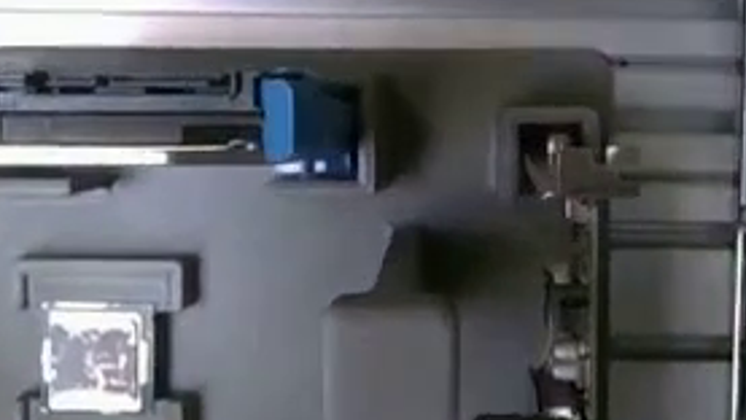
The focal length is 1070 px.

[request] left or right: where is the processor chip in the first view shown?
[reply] left
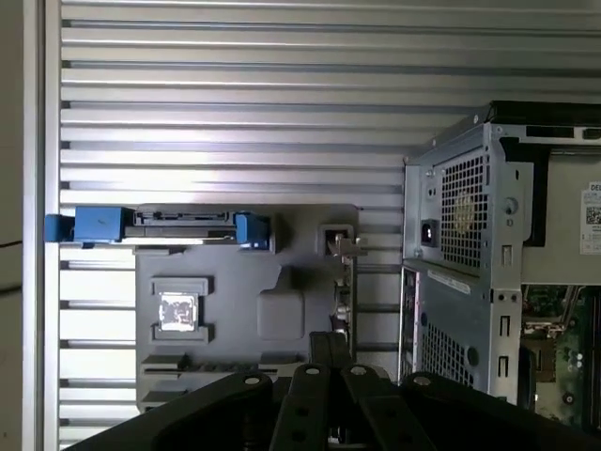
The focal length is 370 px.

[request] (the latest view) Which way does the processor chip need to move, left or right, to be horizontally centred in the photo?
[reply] right
